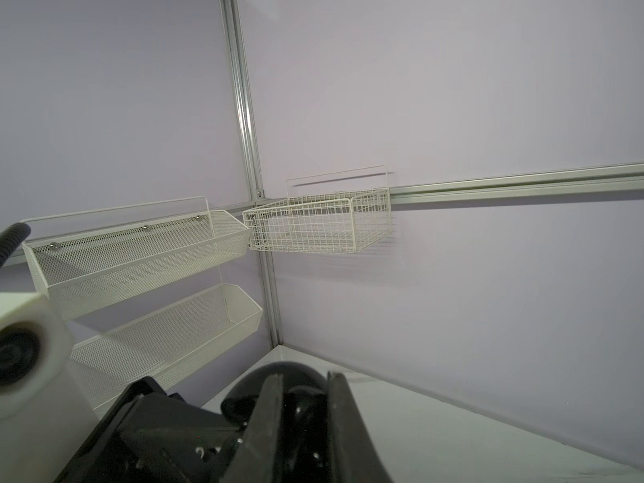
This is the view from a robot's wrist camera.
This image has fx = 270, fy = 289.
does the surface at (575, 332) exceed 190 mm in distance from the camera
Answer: Yes
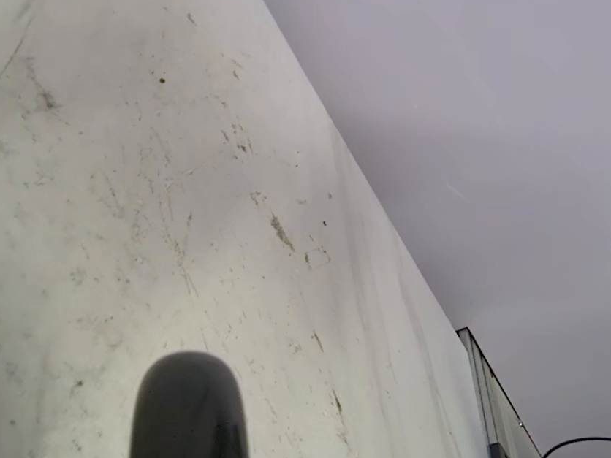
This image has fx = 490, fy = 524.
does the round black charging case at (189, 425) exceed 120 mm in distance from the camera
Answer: No
